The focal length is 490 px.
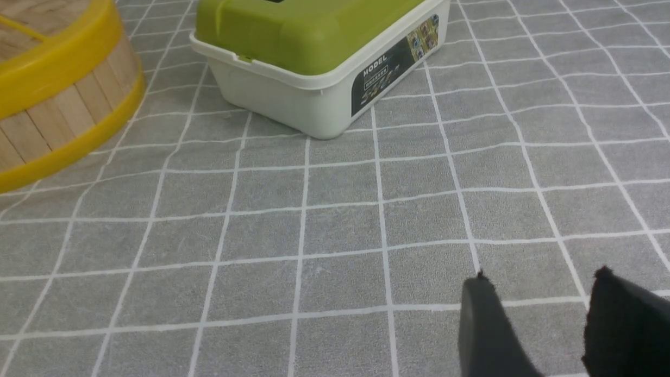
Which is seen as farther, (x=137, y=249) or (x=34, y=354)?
(x=137, y=249)

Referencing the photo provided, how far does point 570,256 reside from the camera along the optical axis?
10.64 inches

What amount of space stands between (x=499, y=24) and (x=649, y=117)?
0.675 feet

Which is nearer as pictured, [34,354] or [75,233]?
[34,354]

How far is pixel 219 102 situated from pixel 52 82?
0.135 m

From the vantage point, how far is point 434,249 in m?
0.287

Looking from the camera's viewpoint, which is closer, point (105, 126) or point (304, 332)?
point (304, 332)

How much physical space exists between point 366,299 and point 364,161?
0.409 feet

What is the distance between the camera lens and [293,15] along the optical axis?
32.7 cm

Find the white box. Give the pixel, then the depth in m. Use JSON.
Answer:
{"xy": [295, 100], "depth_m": 0.367}

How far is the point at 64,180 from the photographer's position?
39.5cm

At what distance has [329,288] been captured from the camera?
0.275 meters

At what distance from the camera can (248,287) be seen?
0.284 meters

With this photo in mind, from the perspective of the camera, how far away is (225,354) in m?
0.252

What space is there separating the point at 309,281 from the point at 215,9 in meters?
0.205

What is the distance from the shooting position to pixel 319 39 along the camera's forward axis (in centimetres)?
32.1

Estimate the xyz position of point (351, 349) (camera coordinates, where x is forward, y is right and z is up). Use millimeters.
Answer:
(244, 8, -80)

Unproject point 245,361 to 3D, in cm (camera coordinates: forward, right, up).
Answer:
(24.7, -4.4, -8.7)
